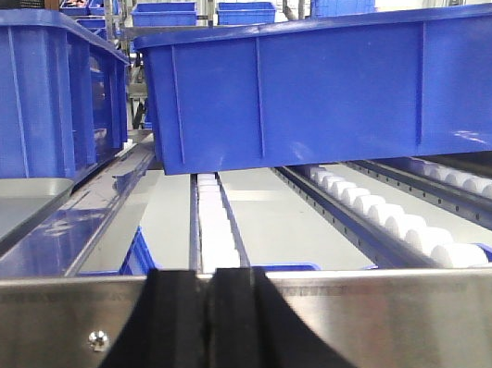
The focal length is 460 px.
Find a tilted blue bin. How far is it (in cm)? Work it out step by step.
Pixel: (321, 89)
Opposite edges: (314, 21), (325, 161)
Size in the image = sqrt((325 - 314)^2 + (161 - 21)^2) = 140 px
Actual size ≈ 16.9 cm
Depth = focal length * actual size / size in the image = 460 * 16.9 / 140 = 55.5 cm
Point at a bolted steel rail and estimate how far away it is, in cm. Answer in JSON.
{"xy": [16, 323], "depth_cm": 17.7}
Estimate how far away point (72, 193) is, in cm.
43.4
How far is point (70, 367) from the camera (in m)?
0.17
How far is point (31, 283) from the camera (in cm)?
17.7
